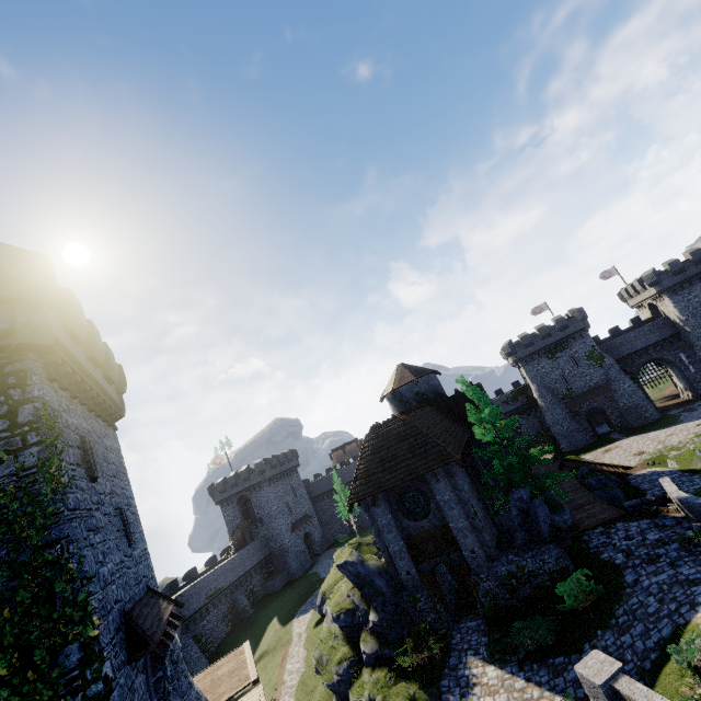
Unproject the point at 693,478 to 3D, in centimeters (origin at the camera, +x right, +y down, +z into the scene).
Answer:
(2184, 812, 2230)

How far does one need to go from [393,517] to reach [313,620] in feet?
69.1

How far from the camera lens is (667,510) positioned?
53.9 feet

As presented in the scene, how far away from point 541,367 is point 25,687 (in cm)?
5599

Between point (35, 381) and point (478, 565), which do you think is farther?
point (478, 565)

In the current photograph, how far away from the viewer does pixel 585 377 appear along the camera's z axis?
49.1m

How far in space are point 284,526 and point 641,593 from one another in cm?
4829

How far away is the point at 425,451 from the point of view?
1978 centimetres

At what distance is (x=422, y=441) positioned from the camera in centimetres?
2023

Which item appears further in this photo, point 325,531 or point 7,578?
point 325,531

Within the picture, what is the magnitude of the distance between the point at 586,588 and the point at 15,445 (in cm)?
2074

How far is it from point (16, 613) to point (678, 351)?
6647 cm

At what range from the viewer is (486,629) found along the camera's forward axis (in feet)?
55.1

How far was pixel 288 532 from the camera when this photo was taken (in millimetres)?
53031

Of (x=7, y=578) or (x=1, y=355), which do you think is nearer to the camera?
(x=7, y=578)

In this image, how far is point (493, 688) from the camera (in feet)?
45.6

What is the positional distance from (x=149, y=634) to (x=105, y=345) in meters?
12.8

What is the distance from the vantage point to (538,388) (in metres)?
50.8

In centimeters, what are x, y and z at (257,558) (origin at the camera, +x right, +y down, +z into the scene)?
(-1315, 2948, 4978)

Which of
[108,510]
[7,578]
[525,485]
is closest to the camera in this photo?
[7,578]

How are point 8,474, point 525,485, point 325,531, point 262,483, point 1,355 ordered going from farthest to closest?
point 325,531, point 262,483, point 525,485, point 1,355, point 8,474

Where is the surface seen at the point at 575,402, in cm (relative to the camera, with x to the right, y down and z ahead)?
(3123, 722, 4862)

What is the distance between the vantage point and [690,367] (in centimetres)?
4675
